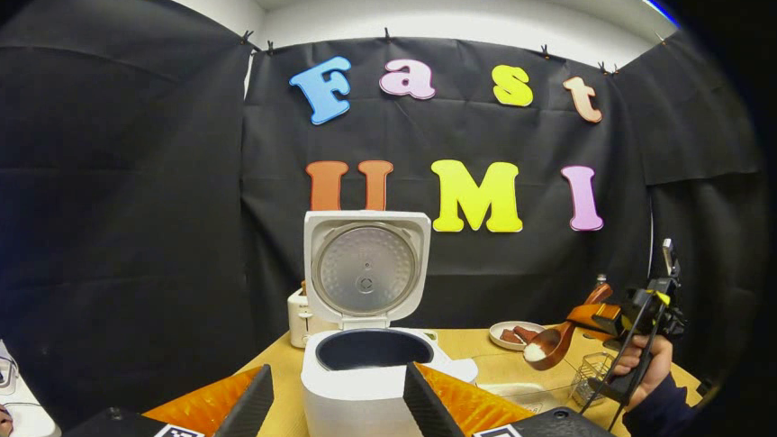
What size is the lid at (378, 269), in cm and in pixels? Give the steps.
Actual size: about 21.6 cm
Endpoints: (305, 269), (426, 269)
Size in pixels = 426 - 305 = 121 px
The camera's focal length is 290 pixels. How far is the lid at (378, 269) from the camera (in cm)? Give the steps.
Distance = focal length * actual size / size in pixels = 290 * 21.6 / 121 = 51.8 cm
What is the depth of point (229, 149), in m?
0.944
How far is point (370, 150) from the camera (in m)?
1.008
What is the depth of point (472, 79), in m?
0.904
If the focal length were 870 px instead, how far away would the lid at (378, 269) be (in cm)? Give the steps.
Distance = focal length * actual size / size in pixels = 870 * 21.6 / 121 = 155.3 cm
